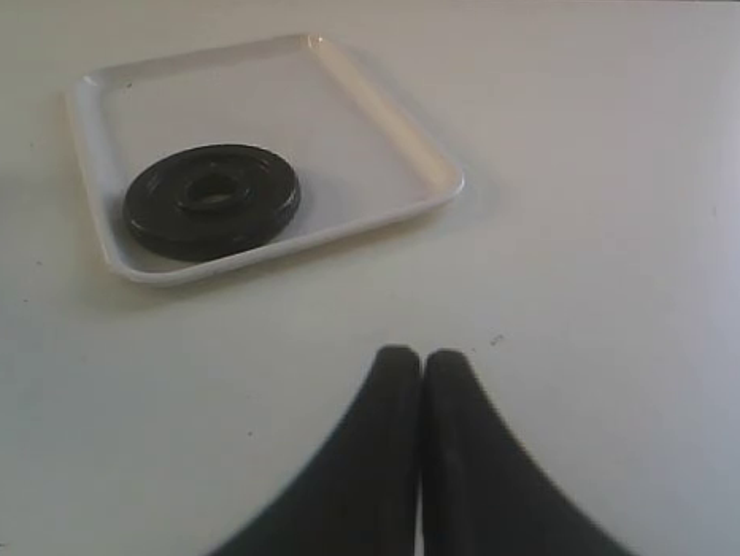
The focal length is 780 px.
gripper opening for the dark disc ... 92 mm.
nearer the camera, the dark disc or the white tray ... The dark disc.
